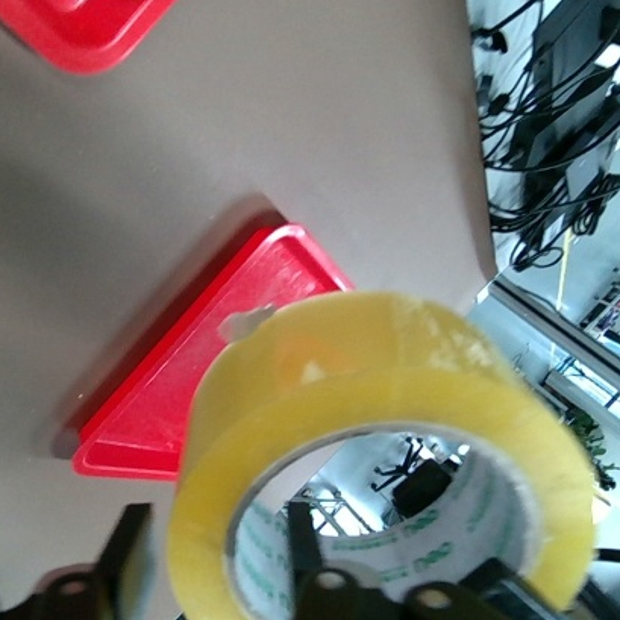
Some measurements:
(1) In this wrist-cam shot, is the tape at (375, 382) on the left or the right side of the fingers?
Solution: My answer: right.
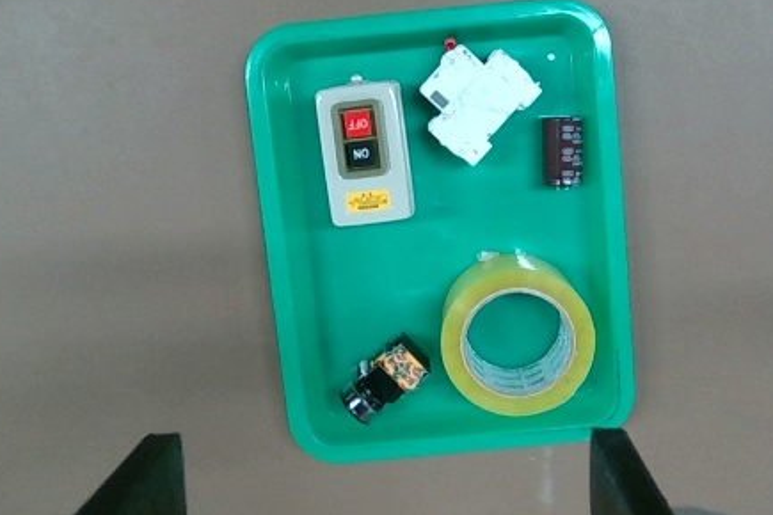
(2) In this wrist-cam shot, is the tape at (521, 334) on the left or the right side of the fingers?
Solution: My answer: right.
